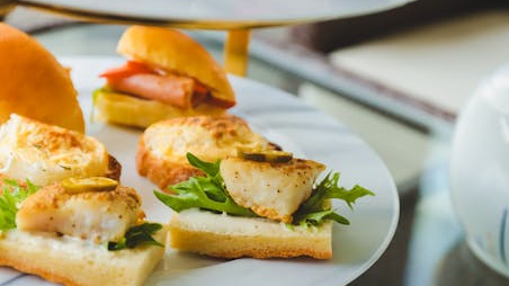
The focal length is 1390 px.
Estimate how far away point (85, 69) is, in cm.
71.4
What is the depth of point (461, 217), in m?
0.74
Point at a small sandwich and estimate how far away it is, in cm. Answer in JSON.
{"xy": [256, 207], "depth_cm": 52.9}
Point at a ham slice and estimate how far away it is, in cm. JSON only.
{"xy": [159, 88], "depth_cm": 67.0}
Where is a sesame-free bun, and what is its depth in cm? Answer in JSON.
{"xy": [142, 109], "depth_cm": 66.7}
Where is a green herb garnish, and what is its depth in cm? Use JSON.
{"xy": [203, 191], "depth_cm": 53.7}
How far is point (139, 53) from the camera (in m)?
0.66
